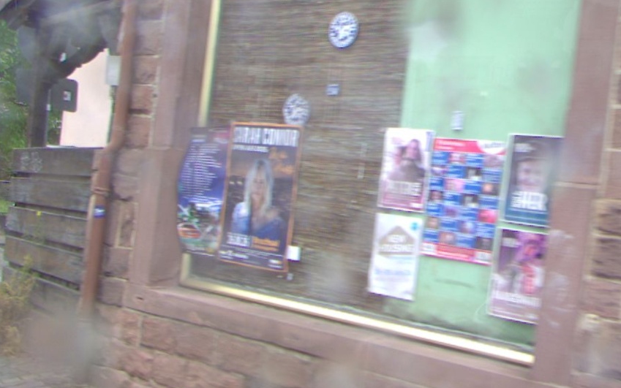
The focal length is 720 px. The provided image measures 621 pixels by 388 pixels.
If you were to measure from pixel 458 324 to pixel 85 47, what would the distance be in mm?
4710

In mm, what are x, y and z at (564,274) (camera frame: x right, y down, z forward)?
(1079, 329, 2946)

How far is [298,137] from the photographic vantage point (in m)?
4.38

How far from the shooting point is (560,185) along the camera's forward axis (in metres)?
3.12

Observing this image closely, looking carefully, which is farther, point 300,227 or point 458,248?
point 300,227

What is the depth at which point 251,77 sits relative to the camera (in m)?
4.69

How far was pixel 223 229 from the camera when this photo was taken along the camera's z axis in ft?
15.5

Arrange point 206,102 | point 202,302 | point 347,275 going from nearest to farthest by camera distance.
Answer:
point 347,275, point 202,302, point 206,102

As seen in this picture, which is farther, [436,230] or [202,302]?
[202,302]

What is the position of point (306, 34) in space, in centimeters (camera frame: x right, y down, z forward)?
(-1, -90, 441)

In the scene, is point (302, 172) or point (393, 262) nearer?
point (393, 262)

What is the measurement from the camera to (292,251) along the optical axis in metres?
4.33

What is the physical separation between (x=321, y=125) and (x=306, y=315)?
1.06 meters

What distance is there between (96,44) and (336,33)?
3.43 metres

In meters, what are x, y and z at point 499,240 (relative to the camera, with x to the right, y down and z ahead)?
(0.91, 0.22, 3.42)

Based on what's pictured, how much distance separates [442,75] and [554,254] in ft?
3.94

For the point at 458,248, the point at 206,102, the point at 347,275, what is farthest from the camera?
the point at 206,102

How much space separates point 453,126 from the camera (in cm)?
365

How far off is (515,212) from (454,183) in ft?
1.27

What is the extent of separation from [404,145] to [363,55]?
0.59 m

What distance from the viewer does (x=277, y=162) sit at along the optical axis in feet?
14.6

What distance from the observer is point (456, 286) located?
3626 millimetres

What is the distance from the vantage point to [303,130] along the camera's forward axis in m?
4.35
